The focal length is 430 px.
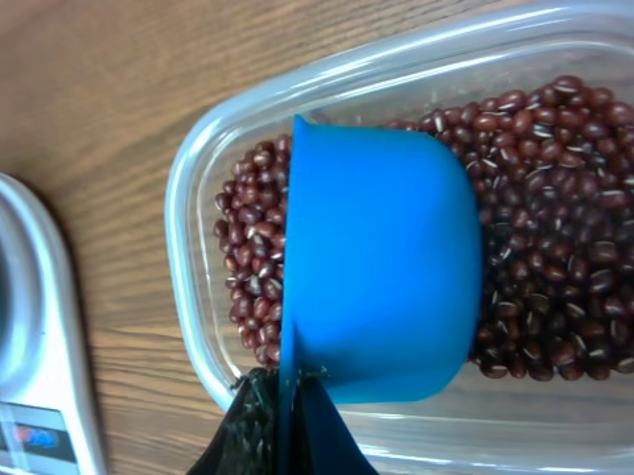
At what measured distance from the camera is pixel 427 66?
11.9 centimetres

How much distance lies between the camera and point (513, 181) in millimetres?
139

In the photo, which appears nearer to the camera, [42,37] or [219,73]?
[219,73]

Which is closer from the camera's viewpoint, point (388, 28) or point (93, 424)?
point (388, 28)

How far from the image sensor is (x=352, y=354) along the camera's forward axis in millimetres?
99

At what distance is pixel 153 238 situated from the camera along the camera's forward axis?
0.811 feet

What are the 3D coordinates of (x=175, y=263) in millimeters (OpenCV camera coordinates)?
(-50, 9, 148)

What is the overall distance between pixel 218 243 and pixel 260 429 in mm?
100

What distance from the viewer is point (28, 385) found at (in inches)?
10.72

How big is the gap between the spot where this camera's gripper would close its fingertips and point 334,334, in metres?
0.02

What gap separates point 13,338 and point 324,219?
0.25 metres

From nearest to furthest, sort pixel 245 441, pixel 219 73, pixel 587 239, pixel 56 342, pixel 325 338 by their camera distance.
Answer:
1. pixel 245 441
2. pixel 325 338
3. pixel 587 239
4. pixel 219 73
5. pixel 56 342

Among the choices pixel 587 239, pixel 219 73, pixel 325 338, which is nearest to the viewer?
pixel 325 338

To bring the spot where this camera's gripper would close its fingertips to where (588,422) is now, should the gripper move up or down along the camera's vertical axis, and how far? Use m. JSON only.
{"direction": "down", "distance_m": 0.037}

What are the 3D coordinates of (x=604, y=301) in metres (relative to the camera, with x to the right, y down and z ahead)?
(0.083, 0.019, 0.128)

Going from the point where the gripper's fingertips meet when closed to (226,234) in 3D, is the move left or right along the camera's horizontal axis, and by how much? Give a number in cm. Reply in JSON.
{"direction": "left", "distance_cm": 2.8}

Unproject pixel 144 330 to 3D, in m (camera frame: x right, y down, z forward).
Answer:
(-0.106, 0.057, 0.257)

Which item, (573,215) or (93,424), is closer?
(573,215)

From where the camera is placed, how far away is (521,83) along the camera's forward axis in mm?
131

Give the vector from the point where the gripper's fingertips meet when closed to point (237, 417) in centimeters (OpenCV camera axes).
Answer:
(-0.7, -0.5, -2.7)

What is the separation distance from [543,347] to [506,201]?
0.155 ft

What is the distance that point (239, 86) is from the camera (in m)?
0.21

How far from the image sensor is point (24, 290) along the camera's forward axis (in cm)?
24.5

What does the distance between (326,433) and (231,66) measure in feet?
0.64

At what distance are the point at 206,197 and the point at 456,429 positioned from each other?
0.464ft

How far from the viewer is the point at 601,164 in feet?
0.42

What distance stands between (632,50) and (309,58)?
13.1cm
